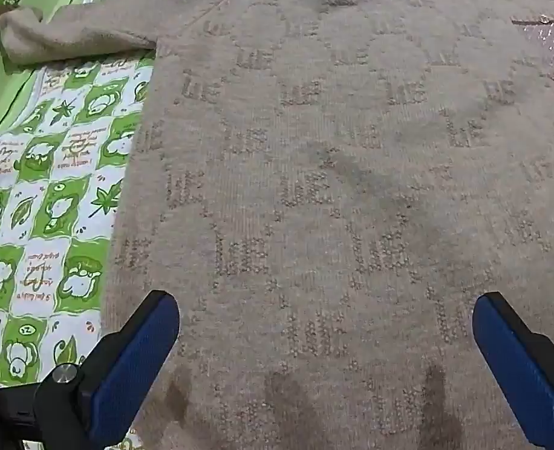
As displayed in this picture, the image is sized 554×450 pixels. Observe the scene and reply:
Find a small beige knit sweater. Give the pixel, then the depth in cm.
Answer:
(393,156), 18.7 cm

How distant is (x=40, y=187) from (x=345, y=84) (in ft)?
0.718

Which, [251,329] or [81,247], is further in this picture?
[81,247]

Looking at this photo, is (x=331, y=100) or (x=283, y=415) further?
(x=331, y=100)

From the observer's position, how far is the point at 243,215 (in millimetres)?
183

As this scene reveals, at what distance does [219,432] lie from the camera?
0.139 m

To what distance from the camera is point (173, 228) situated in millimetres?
186

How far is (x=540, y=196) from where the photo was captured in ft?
0.511

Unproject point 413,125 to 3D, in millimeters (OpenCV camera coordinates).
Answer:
(76, -55, 194)

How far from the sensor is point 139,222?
7.48 inches

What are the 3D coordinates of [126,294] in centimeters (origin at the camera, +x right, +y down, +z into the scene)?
(-7.3, 3.5, 16.9)

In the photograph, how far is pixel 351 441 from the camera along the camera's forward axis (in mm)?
129

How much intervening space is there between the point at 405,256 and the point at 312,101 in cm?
10.9

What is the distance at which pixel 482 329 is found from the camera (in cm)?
10.0

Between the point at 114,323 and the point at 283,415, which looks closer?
the point at 283,415

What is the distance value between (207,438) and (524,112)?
247 mm

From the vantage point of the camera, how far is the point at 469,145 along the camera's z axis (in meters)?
0.182

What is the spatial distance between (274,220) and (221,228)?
2.7 cm

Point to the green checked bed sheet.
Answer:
(48, 168)
